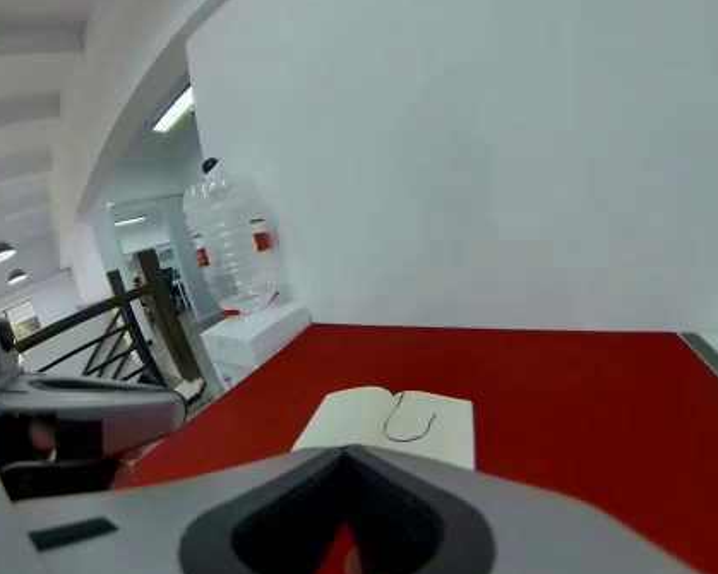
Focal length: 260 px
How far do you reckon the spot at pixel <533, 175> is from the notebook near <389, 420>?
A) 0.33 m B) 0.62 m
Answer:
B
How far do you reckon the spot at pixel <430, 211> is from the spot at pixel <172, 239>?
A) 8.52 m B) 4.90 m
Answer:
B
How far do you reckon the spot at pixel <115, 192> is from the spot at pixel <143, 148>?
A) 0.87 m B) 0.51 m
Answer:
A
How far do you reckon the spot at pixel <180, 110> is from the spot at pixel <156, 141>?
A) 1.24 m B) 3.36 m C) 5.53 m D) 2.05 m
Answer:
A
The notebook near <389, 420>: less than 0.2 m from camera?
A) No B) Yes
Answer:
A
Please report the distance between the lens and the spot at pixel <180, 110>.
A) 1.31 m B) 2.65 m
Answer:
B
